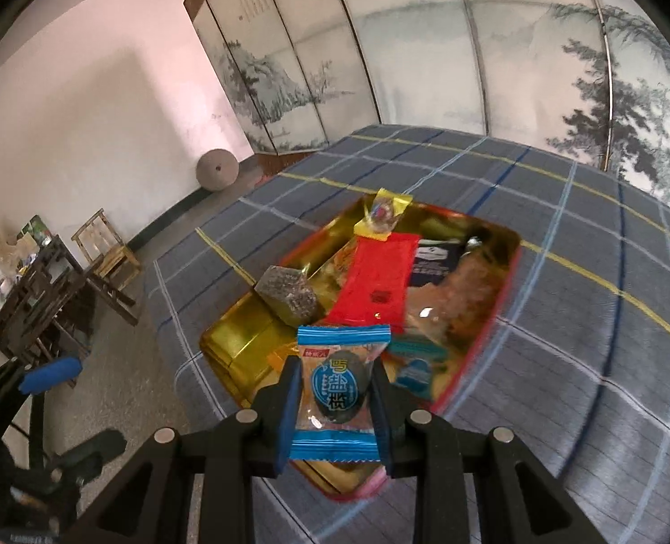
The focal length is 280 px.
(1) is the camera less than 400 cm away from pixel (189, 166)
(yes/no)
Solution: Yes.
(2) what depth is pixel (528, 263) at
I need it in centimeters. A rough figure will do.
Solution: The depth is 23 cm.
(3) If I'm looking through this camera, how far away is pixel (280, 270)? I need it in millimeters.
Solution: Close to 223 mm.
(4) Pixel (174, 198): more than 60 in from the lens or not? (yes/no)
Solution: Yes.
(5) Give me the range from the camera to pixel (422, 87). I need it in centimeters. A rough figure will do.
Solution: 91 cm from the camera.
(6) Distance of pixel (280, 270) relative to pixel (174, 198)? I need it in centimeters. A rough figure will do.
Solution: That's roughly 298 cm.
